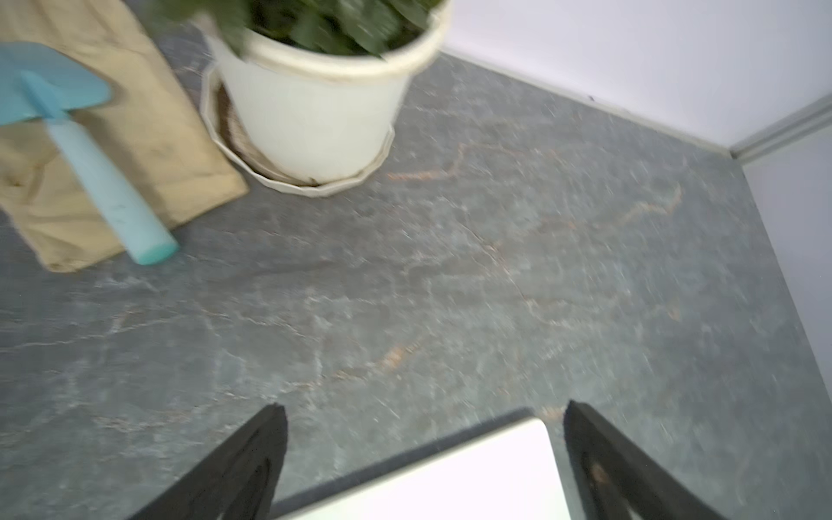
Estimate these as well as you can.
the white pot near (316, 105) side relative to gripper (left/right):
left
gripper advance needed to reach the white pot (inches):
5.2
